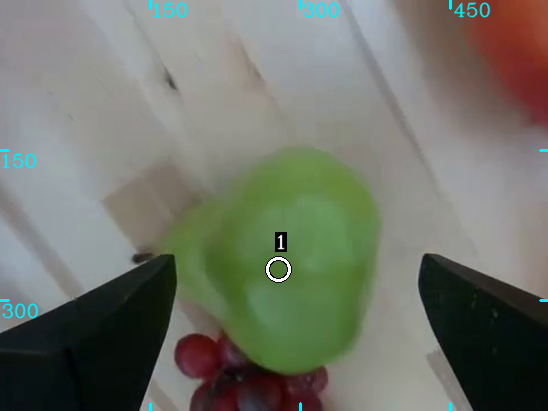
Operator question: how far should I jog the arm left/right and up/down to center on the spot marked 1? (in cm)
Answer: 0.6 centimetres left / 0.1 centimetres up.
